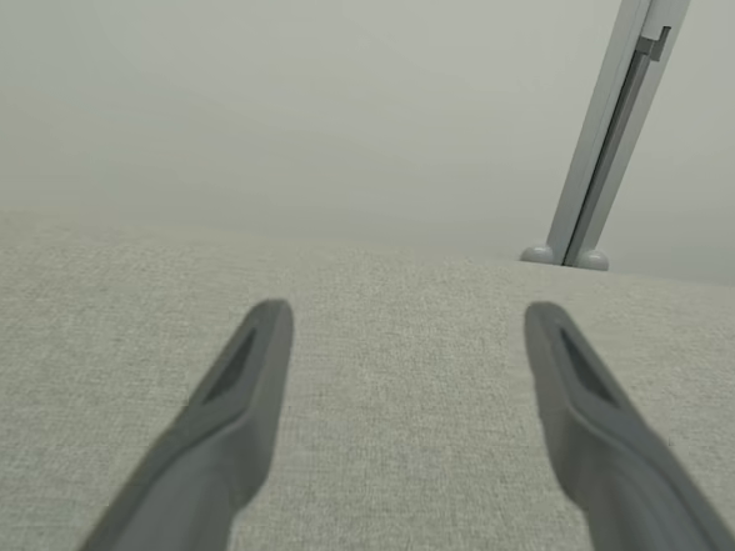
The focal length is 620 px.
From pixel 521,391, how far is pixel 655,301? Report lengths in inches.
roughly 6.4 in
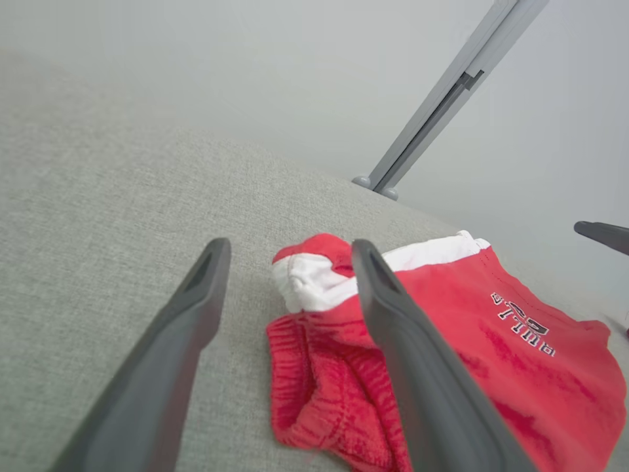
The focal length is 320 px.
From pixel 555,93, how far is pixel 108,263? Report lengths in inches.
roughly 27.9 in
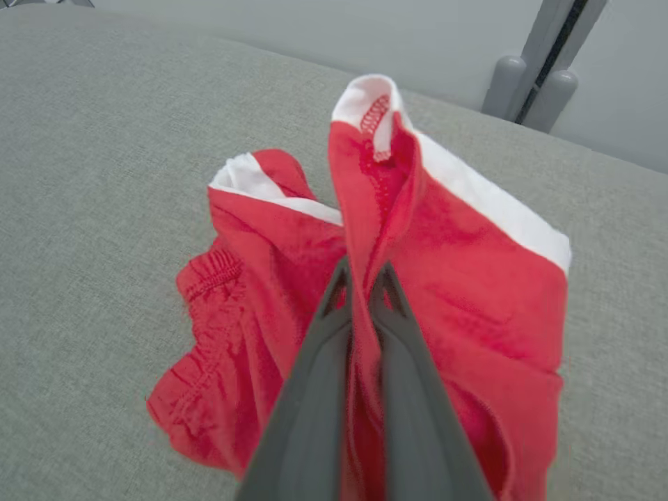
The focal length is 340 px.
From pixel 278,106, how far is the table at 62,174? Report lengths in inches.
roughly 6.2 in
